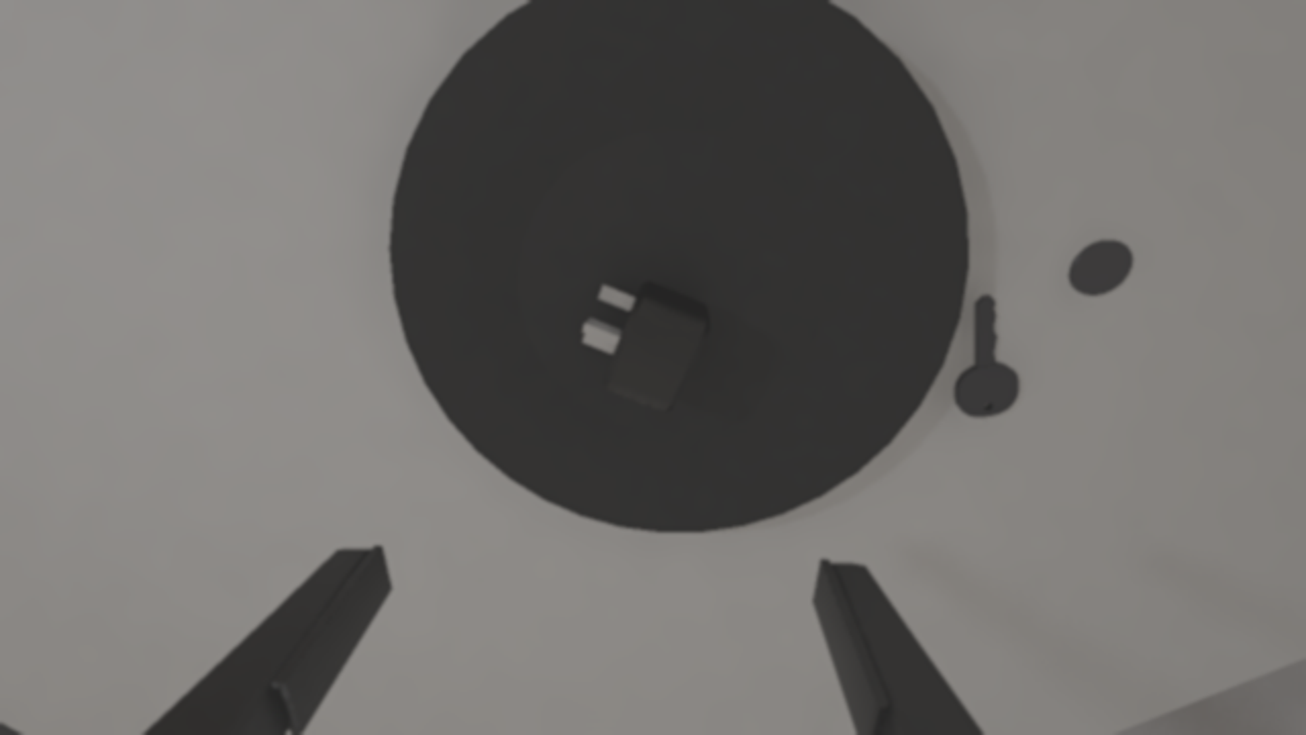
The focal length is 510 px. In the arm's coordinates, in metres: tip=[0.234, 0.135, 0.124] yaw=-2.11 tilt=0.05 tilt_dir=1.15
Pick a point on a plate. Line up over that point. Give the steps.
Plate: at (700, 201)
Going straight down, the gripper lands at: (646, 364)
Error right in the image ≈ 0.019 m
Error up in the image ≈ 0.059 m
Image right, in the arm's axes = (cos(yaw), sin(yaw)) = (cos(-2.11), sin(-2.11)) = (-0.513, -0.858)
Image up, in the arm's axes = (-sin(yaw), cos(yaw)) = (0.858, -0.513)
Move = error right · image right + error up · image up = 0.019 · (-0.513, -0.858) + 0.059 · (0.858, -0.513) = (0.041, -0.047) m
New position = tip + move = (0.234, 0.135) + (0.041, -0.047) = (0.275, 0.088) m
Distance to move = √(0.041² + (-0.047)²) = 0.062 m
Already lined up (within 0.02 m)? 0.062 ≥ 0.02, so no
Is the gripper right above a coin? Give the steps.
Coin: at (1100, 268)
Going straight down, the gripper lands at: (646, 364)
Error right in the image ≈ 0.189 m
Error up in the image ≈ 0.037 m
Image right, in the arm's axes = (cos(yaw), sin(yaw)) = (cos(-2.11), sin(-2.11)) = (-0.513, -0.858)
Image up, in the arm's axes = (-sin(yaw), cos(yaw)) = (0.858, -0.513)
Move = error right · image right + error up · image up = 0.189 · (-0.513, -0.858) + 0.037 · (0.858, -0.513) = (-0.065, -0.181) m
New position = tip + move = (0.234, 0.135) + (-0.065, -0.181) = (0.169, -0.046) m
Distance to move = √((-0.065)² + (-0.181)²) = 0.192 m
Lined up (within 0.02 m)? 0.192 ≥ 0.02, so no
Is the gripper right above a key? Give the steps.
Key: at (986, 370)
Going straight down, the gripper lands at: (646, 364)
Error right in the image ≈ 0.153 m
Error up in the image ≈ -0.011 m
Image right, in the arm's axes = (cos(yaw), sin(yaw)) = (cos(-2.11), sin(-2.11)) = (-0.513, -0.858)
Image up, in the arm's axes = (-sin(yaw), cos(yaw)) = (0.858, -0.513)
Move = error right · image right + error up · image up = 0.153 · (-0.513, -0.858) + (-0.011) · (0.858, -0.513) = (-0.088, -0.126) m
New position = tip + move = (0.234, 0.135) + (-0.088, -0.126) = (0.146, 0.009) m
Distance to move = √((-0.088)² + (-0.126)²) = 0.154 m
Lined up (within 0.02 m)? 0.154 ≥ 0.02, so no
